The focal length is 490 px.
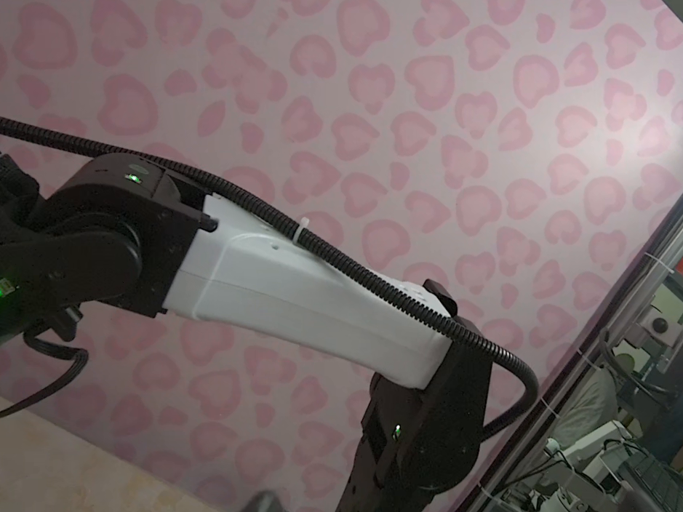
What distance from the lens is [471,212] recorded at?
71.1cm

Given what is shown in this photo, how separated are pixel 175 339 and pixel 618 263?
67.7 centimetres

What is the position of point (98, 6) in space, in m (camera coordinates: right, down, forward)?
(-0.281, -0.284, 0.660)

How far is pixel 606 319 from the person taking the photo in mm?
714

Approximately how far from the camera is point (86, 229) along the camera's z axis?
0.264m

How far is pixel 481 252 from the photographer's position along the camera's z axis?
723mm

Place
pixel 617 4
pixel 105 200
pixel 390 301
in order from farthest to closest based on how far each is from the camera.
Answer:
pixel 617 4, pixel 390 301, pixel 105 200

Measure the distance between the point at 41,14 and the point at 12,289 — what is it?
51.7 centimetres

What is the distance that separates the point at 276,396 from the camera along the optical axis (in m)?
0.772

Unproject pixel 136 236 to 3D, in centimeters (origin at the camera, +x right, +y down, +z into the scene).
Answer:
(-9.8, -1.0, 27.2)

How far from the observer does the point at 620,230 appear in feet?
2.316

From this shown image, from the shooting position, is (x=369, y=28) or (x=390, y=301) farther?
(x=369, y=28)

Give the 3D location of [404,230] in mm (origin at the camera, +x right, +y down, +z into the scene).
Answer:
(99, -35, 719)

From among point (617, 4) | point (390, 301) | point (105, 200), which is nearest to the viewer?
point (105, 200)

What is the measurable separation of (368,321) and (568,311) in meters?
0.550

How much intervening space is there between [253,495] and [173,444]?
0.460 ft

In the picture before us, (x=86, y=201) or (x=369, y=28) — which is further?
(x=369, y=28)

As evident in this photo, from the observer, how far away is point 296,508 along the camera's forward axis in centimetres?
81.1

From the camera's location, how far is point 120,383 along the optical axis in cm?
76.8

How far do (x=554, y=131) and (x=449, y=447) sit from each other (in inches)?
20.38

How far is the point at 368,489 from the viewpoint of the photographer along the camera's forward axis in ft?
1.247

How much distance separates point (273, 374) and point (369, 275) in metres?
0.490

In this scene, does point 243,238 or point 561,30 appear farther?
point 561,30
